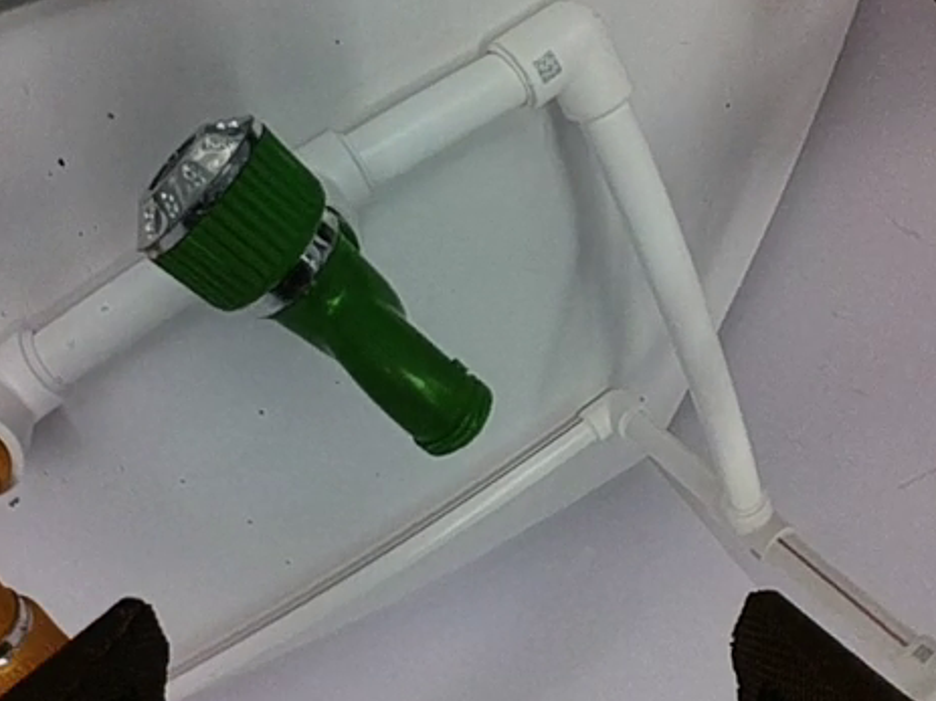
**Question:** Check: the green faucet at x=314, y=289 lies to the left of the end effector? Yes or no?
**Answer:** Yes.

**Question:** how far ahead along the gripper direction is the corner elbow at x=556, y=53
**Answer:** Roughly 0.220 m.

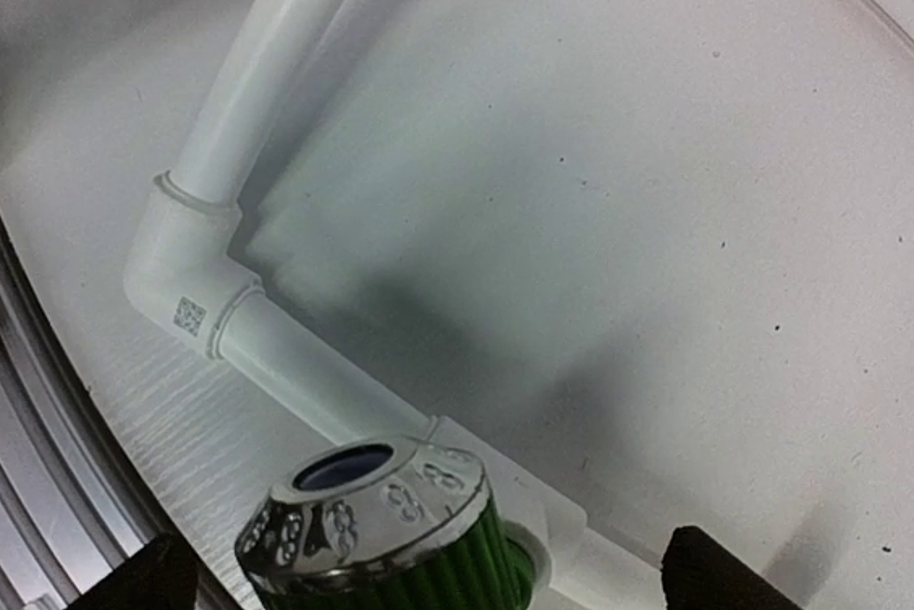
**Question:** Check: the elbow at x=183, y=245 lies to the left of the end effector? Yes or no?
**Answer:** Yes.

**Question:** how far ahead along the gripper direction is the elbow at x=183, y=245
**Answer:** Roughly 0.092 m.

